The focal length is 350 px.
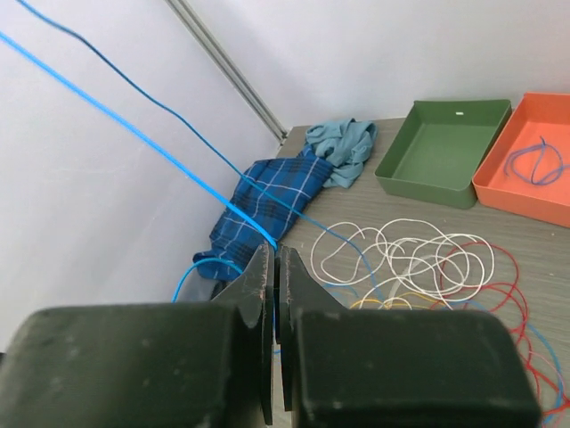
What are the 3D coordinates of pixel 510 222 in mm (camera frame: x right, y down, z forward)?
(355, 14, 547)

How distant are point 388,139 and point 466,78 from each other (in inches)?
7.85

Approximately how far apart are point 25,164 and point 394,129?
0.765 meters

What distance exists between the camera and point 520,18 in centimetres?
52.5

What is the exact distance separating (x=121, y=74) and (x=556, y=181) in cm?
84.8

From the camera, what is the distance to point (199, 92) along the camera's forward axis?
889 mm

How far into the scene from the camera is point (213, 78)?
914 millimetres

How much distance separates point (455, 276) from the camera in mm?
548

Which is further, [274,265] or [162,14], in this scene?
[162,14]

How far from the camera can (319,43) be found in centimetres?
74.1

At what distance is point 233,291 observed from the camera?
0.093 meters

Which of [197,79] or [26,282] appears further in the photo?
[197,79]

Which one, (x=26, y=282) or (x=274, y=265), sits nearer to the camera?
(x=274, y=265)

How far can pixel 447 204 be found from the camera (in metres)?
0.621

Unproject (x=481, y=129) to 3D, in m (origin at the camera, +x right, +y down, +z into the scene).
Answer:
(0.379, -0.163, 0.672)

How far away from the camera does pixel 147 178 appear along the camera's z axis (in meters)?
0.820

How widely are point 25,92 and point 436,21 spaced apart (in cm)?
74.6
